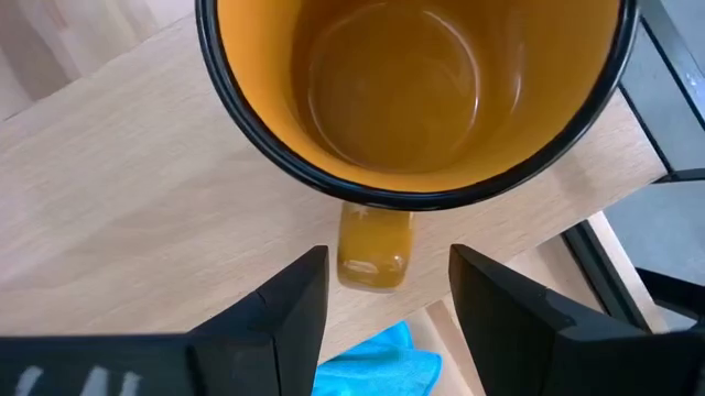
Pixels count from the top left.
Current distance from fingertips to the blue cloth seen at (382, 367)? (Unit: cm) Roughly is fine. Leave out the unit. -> 22
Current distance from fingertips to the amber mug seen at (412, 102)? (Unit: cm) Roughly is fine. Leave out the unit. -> 8
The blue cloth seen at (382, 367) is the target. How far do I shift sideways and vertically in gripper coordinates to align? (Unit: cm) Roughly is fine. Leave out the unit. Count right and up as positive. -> [1, -18]
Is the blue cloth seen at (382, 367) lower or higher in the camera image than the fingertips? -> lower
